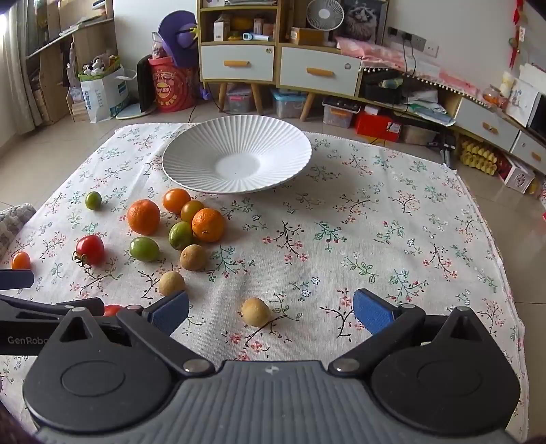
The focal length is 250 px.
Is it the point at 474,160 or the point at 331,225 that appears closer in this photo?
the point at 331,225

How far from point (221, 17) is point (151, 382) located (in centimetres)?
137.1

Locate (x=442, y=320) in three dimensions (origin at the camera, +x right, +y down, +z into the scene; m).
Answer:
(0.067, 0.034, 0.078)

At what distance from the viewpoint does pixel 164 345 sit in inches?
2.51

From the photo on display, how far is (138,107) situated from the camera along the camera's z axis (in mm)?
1325

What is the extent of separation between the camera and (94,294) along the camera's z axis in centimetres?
23.0

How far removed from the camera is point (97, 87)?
42.82 inches

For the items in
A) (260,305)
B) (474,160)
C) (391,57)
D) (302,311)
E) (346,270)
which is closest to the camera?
(260,305)

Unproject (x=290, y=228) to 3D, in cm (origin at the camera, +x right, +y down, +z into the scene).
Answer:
(2.4, -0.5, 30.5)

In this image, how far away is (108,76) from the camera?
42.73 inches

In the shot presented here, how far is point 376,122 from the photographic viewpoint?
1.108 m

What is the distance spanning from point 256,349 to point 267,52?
1187 millimetres

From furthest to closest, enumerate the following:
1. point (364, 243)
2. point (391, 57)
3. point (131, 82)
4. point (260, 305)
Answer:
point (131, 82)
point (391, 57)
point (364, 243)
point (260, 305)

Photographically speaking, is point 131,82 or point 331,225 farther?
point 131,82

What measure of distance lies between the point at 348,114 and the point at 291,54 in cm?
41.8

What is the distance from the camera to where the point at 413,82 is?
3.074 feet

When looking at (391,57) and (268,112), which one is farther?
(268,112)

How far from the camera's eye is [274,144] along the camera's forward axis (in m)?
0.383

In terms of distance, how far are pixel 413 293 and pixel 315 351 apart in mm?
132

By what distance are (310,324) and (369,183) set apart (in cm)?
25.0

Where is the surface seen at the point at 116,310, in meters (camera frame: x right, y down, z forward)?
(-0.141, 0.071, 0.194)

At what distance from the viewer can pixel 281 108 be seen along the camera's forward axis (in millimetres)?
1197

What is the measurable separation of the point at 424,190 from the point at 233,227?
0.318 meters
